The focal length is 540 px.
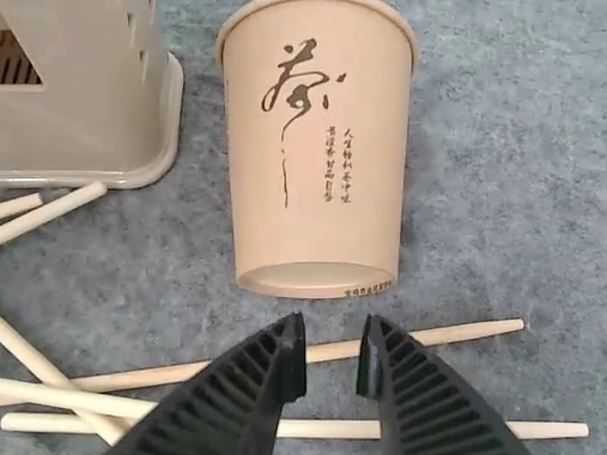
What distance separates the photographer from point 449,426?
0.302ft

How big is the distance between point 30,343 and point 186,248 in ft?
0.20

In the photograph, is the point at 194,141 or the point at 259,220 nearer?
the point at 259,220

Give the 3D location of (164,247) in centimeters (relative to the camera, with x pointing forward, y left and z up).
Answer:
(20.6, 5.2, -0.7)

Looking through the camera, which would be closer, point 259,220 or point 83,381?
point 259,220

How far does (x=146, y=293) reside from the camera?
19.8 cm

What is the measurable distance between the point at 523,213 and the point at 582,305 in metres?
0.04

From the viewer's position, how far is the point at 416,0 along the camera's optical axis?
26.3 cm

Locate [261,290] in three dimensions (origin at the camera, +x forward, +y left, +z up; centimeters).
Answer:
(19.2, 1.5, -2.2)

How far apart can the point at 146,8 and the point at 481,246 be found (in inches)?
5.79

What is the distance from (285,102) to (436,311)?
9.2 centimetres

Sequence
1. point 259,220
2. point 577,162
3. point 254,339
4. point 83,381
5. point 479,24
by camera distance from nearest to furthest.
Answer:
point 254,339, point 259,220, point 83,381, point 577,162, point 479,24

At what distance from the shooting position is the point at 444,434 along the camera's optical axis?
0.297 ft

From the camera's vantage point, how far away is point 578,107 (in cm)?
23.4

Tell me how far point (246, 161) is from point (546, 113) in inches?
5.65

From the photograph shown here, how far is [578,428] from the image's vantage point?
0.570 feet

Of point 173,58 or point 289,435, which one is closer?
point 289,435

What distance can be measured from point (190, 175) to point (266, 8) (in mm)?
75

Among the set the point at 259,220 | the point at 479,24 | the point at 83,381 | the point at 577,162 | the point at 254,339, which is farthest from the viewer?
the point at 479,24

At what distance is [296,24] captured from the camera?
0.17 m

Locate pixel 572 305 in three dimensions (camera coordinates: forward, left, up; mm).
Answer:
(194, -100, -29)

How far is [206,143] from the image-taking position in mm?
226

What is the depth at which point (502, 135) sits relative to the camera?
227 mm
